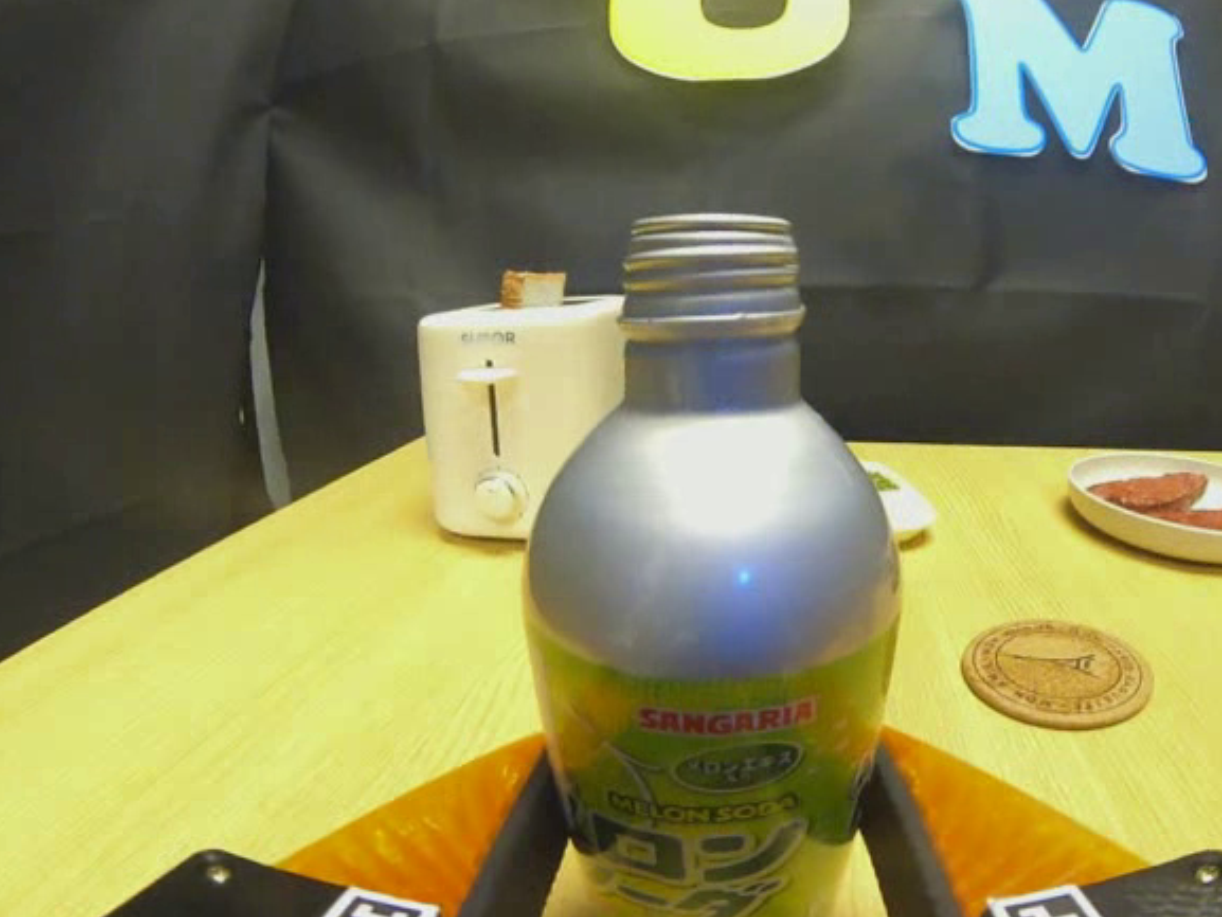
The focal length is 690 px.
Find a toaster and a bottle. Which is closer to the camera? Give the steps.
Toaster: at (515, 363), depth ≈ 36.7 cm
Bottle: at (712, 547), depth ≈ 8.9 cm
Comparison: 8.9 < 36.7
Closer to the camera: bottle
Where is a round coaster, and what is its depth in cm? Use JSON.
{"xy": [1051, 670], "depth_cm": 26.6}
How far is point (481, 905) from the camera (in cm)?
7.5
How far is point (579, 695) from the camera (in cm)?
9.5
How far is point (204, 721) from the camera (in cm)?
21.3
